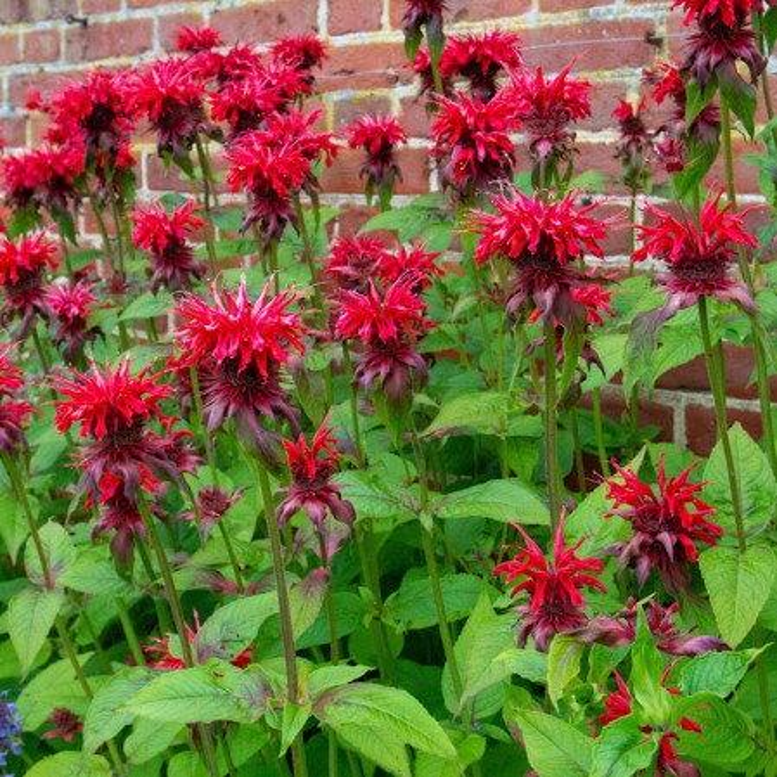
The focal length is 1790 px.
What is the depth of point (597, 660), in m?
1.548
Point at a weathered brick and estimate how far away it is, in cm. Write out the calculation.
Position in the image: (108, 40)
Endpoints: (64, 47), (151, 33)
Apparent size = √((151 − 64)² + (47 − 33)²) = 88 px
Physical size ≈ 15.0 cm
Distance from the camera = focal length × physical size ÷ apparent size = 1790 × 15.0 ÷ 88 = 305.1 cm
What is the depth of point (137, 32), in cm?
301.7
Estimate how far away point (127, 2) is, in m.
3.031
